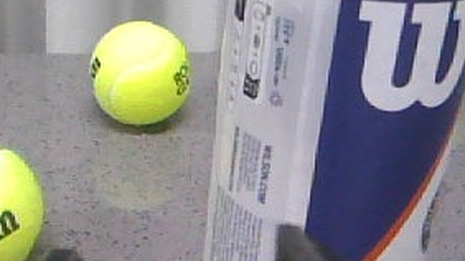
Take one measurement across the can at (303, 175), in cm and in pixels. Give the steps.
Physical size ≈ 6.7 cm
Edges: (214, 167), (435, 188)
Size in the image = √((435 - 214)² + (188 - 167)²) = 222 px
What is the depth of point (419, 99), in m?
0.216
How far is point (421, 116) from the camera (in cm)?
21.9
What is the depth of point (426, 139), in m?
0.224
